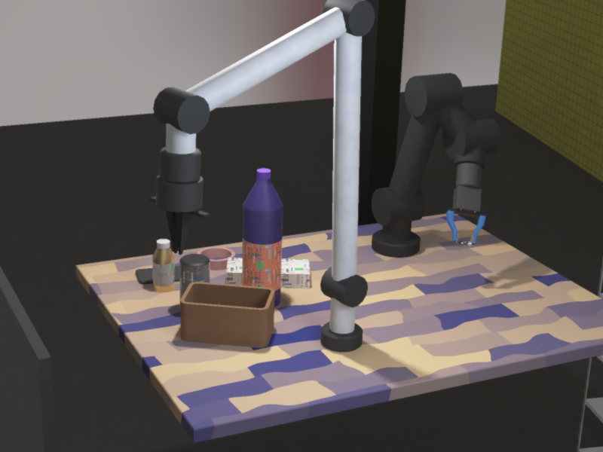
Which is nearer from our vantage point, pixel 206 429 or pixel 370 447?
pixel 206 429

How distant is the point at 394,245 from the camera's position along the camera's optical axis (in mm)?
2781

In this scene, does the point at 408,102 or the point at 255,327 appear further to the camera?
the point at 408,102

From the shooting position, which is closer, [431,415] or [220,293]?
[220,293]

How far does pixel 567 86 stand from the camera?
6.407m

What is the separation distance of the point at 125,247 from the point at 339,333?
2776 millimetres

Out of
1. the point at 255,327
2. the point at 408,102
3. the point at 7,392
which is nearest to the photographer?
the point at 7,392

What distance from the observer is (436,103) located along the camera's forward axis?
255.5 cm

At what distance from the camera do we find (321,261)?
2751 millimetres

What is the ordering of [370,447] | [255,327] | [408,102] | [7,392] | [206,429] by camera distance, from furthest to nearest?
[370,447], [408,102], [255,327], [7,392], [206,429]

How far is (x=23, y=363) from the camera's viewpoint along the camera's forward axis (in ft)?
6.346

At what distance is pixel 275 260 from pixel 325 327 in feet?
0.712

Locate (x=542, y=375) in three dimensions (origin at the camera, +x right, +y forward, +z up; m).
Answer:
(0.851, 3.918, -0.529)

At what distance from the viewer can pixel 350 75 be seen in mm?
2093

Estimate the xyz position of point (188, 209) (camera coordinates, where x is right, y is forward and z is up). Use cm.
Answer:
(-19.4, 190.7, 2.8)

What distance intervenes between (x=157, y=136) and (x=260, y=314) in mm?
4459

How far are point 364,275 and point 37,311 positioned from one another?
6.548 feet

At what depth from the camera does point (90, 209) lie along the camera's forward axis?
537.6 cm

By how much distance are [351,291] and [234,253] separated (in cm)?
54.5

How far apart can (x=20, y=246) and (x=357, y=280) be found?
2975mm

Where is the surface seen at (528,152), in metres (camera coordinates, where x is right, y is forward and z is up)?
(1.335, 6.539, 0.433)

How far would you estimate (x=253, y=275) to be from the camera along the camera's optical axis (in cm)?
245.2

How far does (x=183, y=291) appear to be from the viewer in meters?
2.424
